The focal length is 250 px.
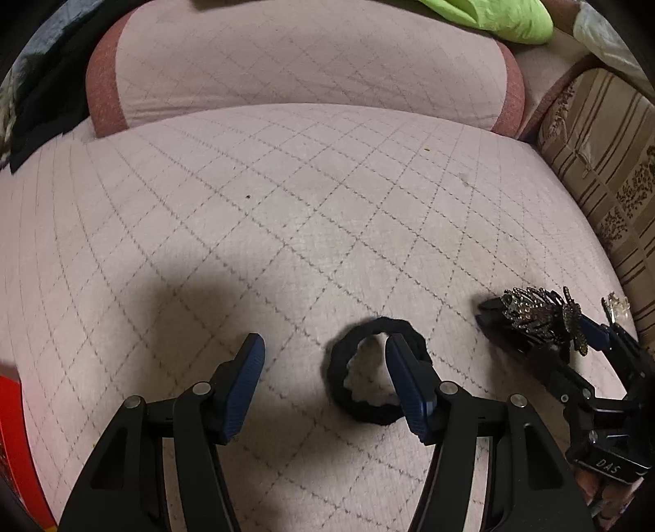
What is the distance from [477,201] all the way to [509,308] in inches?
4.88

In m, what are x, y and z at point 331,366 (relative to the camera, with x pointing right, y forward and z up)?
(0.003, 0.118, -0.046)

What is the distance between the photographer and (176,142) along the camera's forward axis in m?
0.20

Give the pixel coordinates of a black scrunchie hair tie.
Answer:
(371,371)

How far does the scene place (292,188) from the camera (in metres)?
0.17

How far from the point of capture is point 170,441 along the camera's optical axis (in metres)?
0.09

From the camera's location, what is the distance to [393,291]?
0.480 feet

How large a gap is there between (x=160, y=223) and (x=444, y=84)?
0.41 meters

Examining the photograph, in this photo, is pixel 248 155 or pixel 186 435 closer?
pixel 186 435

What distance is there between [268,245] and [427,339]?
0.359 ft

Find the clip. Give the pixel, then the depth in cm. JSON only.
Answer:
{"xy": [536, 314], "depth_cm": 11.4}

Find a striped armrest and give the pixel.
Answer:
(601,172)

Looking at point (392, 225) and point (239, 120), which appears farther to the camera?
point (239, 120)

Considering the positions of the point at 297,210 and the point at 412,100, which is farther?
the point at 412,100

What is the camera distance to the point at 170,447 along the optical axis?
0.09m

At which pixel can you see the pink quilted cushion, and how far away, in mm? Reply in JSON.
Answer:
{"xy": [287, 213], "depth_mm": 163}

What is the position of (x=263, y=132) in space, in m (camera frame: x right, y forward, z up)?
(-0.061, 0.212, 0.137)

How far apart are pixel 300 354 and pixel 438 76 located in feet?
1.34

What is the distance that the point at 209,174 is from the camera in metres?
0.17

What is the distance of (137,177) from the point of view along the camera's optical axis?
6.61 inches

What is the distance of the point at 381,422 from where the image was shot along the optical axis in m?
0.11
